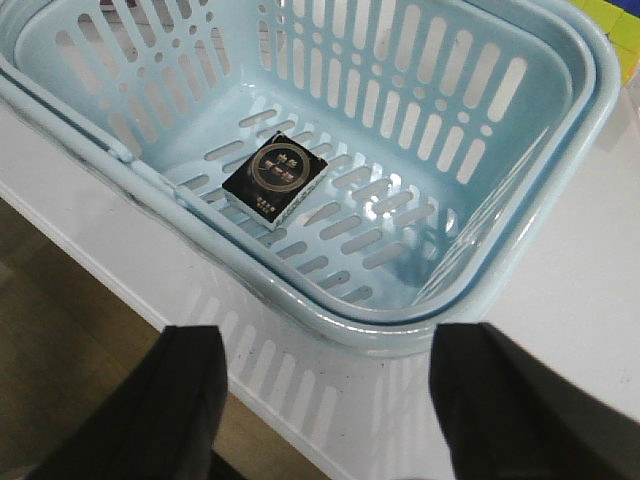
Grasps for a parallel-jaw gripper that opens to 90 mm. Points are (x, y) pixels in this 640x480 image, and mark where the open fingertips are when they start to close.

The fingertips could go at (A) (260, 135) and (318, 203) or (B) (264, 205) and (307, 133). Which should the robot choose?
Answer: A

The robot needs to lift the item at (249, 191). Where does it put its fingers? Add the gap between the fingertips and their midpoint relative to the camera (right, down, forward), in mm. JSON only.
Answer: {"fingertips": [[245, 157], [329, 187]], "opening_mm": 81, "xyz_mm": [-26, -49, 432]}

